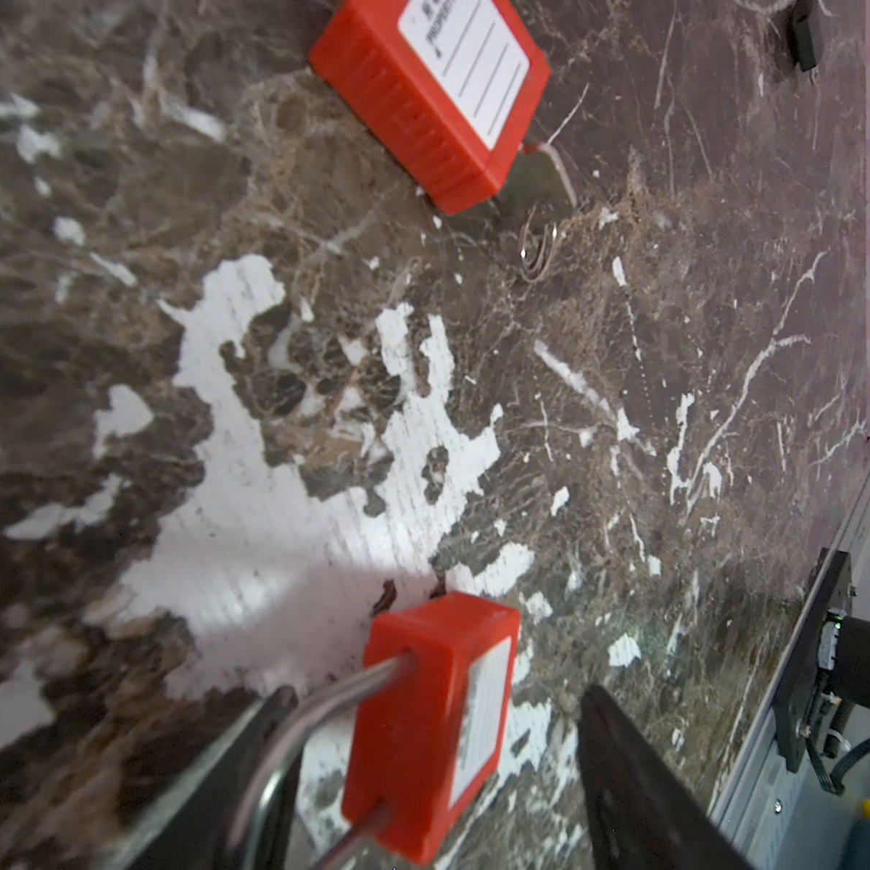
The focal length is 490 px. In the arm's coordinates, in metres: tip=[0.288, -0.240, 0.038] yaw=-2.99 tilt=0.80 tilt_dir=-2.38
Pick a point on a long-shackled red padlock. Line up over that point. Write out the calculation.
Long-shackled red padlock: at (428, 690)
Spot straight below the gripper: (424, 710)
Error right in the image ≈ 0.002 m
Error up in the image ≈ 0.004 m
Image right, in the arm's axes = (cos(yaw), sin(yaw)) = (cos(-2.99), sin(-2.99)) = (-0.989, -0.151)
Image up, in the arm's axes = (-sin(yaw), cos(yaw)) = (0.151, -0.989)
Move = error right · image right + error up · image up = 0.002 · (-0.989, -0.151) + 0.004 · (0.151, -0.989) = (-0.001, -0.004) m
New position = tip + move = (0.288, -0.240) + (-0.001, -0.004) = (0.287, -0.244) m
Length of the move = √((-0.001)² + (-0.004)²) = 0.004 m
Lined up already (within 0.02 m)? 0.004 < 0.02, so yes
